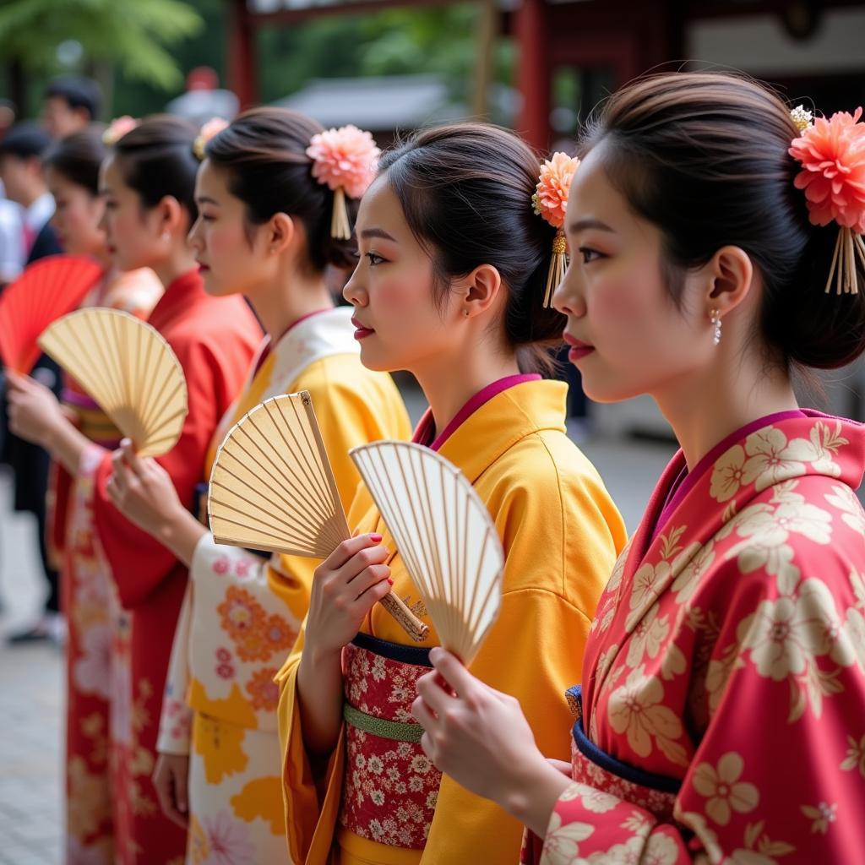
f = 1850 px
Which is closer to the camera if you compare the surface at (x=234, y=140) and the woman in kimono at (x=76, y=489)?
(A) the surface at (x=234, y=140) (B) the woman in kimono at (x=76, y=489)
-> A
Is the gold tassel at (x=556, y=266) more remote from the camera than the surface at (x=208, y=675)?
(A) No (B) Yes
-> A
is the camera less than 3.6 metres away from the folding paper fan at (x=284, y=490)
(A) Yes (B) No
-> A
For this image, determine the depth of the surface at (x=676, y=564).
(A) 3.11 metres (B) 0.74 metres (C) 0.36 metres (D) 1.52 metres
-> D
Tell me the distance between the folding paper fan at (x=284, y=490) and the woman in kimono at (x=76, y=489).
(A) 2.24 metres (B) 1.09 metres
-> B
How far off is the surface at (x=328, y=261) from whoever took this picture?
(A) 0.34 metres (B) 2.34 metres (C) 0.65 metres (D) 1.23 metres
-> B
